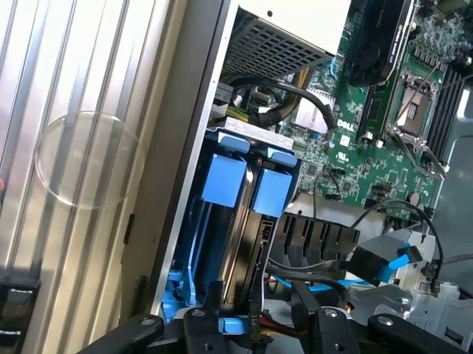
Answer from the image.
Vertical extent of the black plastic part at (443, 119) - 2.6 centimeters.
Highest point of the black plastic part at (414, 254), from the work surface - 13.3 centimeters.
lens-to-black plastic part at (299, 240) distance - 26.0 centimeters.
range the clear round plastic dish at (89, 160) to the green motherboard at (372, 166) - 33.6 centimeters.
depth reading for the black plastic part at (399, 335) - 8.7 centimeters.
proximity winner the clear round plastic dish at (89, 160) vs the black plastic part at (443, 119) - The clear round plastic dish.
